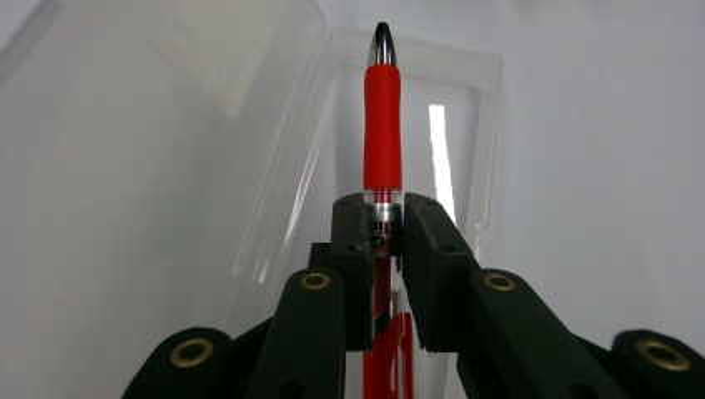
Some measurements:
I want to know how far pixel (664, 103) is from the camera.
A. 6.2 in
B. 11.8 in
A. 6.2 in
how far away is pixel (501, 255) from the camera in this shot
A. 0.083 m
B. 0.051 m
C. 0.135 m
C. 0.135 m
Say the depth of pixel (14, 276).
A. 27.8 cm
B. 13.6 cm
B. 13.6 cm
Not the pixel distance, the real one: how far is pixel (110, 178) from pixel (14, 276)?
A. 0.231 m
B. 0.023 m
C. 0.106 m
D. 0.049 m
D. 0.049 m
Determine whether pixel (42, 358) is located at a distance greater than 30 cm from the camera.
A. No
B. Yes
A. No
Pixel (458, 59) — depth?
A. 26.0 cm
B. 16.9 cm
B. 16.9 cm
